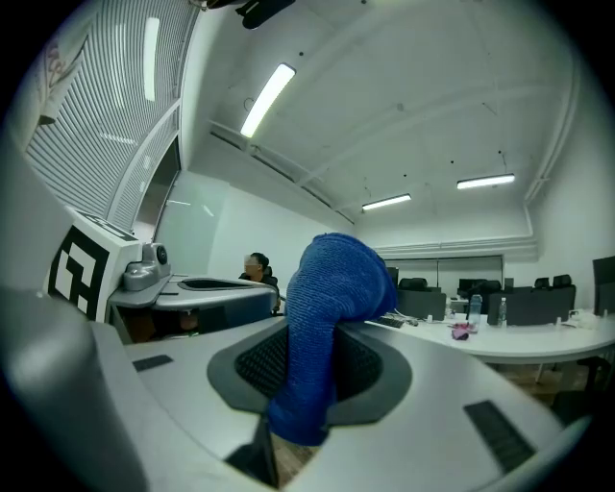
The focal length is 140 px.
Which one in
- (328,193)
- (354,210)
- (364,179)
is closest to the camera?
(364,179)

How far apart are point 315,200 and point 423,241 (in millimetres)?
3150

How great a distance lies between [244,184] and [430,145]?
3.657m

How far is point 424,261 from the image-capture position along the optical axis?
331.3 cm

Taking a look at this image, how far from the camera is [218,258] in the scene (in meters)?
2.298

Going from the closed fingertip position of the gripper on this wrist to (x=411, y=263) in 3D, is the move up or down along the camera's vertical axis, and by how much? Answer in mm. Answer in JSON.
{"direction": "down", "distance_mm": 441}

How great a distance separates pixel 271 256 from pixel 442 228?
4.153 metres

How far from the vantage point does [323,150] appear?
265.0 centimetres

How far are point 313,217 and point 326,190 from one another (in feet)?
2.964

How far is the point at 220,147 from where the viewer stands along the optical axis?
2.452 m

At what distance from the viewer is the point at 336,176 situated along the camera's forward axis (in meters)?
3.309

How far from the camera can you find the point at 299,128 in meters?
2.222

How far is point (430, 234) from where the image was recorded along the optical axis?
121.48 inches

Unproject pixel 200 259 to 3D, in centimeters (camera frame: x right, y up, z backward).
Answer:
(-183.2, -23.0, -209.4)

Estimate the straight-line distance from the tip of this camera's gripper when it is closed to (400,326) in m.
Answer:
1.105

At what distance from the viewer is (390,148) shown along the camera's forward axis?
2178mm

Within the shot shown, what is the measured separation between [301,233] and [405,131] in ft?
9.717

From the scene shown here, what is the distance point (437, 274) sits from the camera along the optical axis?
9.751 feet

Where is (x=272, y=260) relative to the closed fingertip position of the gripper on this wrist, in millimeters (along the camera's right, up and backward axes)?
(-770, -255, -2860)

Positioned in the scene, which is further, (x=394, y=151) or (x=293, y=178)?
(x=293, y=178)

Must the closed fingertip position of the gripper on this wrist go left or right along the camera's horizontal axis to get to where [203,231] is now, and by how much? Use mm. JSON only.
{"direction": "left", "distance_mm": 1814}

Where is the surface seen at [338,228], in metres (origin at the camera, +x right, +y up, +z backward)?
(0.933, 0.577, -4.574)

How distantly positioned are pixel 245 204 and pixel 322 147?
6.319ft

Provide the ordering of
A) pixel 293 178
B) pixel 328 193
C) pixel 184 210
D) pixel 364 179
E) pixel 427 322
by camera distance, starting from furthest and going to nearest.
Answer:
pixel 328 193 → pixel 293 178 → pixel 364 179 → pixel 184 210 → pixel 427 322

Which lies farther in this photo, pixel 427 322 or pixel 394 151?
pixel 394 151

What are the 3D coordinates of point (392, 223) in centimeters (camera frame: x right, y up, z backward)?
(250.6, 69.0, -401.6)

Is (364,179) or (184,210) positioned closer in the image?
(184,210)
